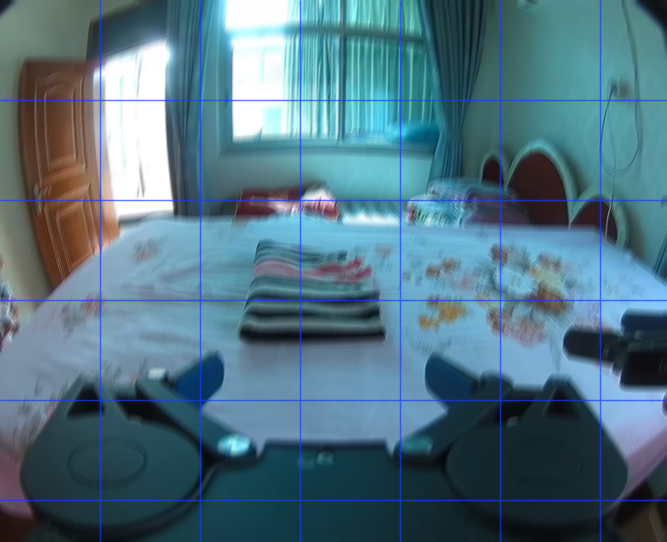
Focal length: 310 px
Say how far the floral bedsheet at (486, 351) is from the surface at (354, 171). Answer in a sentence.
From the floral bedsheet at (486, 351) to the surface at (354, 171) it is 1.95 m.
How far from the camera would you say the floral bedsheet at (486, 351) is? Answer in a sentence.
The floral bedsheet at (486, 351) appears at a camera distance of 0.43 m.
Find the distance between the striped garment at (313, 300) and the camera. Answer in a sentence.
The distance from the camera to the striped garment at (313, 300) comes out to 0.48 m.
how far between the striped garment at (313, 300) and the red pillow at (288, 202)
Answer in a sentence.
Going straight from the striped garment at (313, 300) to the red pillow at (288, 202) covers 1.53 m.
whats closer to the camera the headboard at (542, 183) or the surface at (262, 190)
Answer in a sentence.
Of the headboard at (542, 183) and the surface at (262, 190), the one in front from the camera's view is the headboard at (542, 183).
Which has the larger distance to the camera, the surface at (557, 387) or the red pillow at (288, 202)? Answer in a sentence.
In terms of distance to the camera, between the surface at (557, 387) and the red pillow at (288, 202) the larger belongs to the red pillow at (288, 202).
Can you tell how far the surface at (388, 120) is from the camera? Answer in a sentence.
The estimated depth of the surface at (388, 120) from the camera is 2.10 m.
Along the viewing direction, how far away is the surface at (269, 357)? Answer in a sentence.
The camera sees the surface at (269, 357) at a depth of 0.42 m.
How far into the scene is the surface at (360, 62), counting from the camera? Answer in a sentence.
The surface at (360, 62) lies at roughly 1.86 m from the camera.
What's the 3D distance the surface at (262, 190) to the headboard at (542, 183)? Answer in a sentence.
In the real scene, the surface at (262, 190) and the headboard at (542, 183) are separated by 1.82 m, point to point.
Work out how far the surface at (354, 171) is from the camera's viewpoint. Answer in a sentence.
From the lens, the surface at (354, 171) is about 2.15 m away.
